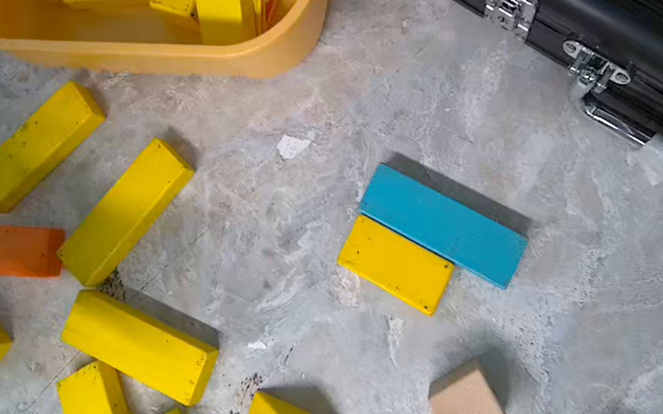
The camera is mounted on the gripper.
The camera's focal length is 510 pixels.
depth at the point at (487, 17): 30.5 centimetres
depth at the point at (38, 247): 32.5 centimetres
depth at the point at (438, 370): 28.9 centimetres
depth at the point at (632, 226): 28.0 centimetres
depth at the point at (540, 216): 28.9 centimetres
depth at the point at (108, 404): 30.3 centimetres
